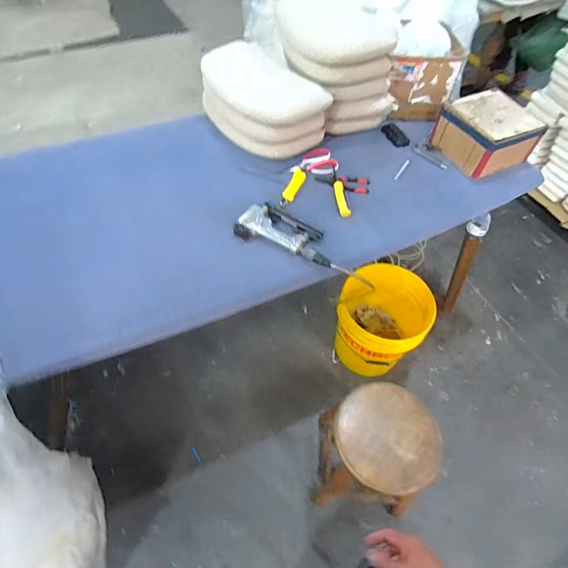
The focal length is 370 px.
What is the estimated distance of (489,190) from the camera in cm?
110.1

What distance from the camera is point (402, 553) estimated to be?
0.540 m

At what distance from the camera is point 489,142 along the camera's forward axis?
1016mm

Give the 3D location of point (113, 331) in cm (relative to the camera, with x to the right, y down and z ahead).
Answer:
(-36.5, 10.1, 78.6)

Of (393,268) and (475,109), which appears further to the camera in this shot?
(393,268)

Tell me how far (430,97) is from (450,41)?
19.0 centimetres

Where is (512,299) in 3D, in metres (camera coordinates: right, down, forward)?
(1.115, 0.075, 1.792)

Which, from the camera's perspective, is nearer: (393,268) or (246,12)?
(393,268)

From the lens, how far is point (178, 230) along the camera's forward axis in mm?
949

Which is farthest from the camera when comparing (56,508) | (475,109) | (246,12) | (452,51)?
(246,12)

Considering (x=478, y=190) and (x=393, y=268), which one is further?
(x=393, y=268)

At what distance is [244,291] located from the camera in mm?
882

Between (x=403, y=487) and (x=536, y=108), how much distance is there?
216.9 centimetres

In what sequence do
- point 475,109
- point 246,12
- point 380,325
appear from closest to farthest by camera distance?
1. point 475,109
2. point 380,325
3. point 246,12

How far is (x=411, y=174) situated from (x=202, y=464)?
1208 mm

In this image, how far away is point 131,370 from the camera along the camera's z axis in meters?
1.488

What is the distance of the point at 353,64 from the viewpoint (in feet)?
3.346

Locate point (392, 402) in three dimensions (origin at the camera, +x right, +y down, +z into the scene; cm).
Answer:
(29.3, 32.2, 99.5)

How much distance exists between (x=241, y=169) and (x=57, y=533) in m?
1.029

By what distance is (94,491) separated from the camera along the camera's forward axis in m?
1.140

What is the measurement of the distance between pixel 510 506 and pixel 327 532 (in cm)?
64.3

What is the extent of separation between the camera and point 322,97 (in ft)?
3.259

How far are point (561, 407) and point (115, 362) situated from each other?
5.901ft
